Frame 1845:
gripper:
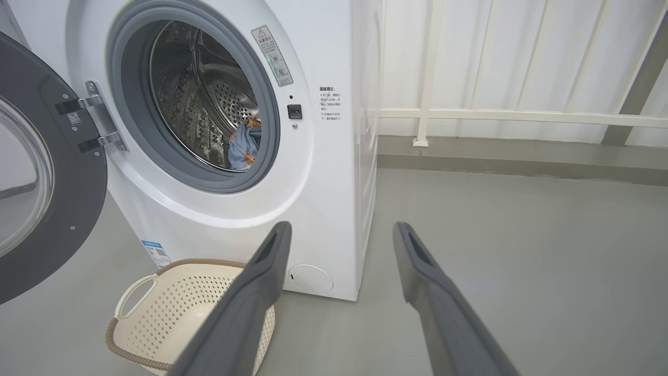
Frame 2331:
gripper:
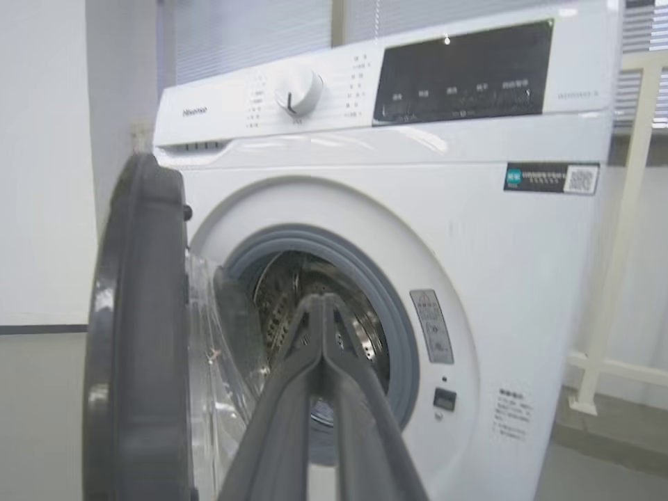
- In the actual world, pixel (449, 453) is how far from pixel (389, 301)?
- 154 millimeters.
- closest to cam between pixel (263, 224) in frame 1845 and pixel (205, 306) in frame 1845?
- Pixel (263, 224) in frame 1845.
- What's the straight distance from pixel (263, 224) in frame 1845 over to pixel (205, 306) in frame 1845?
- 262 millimeters.
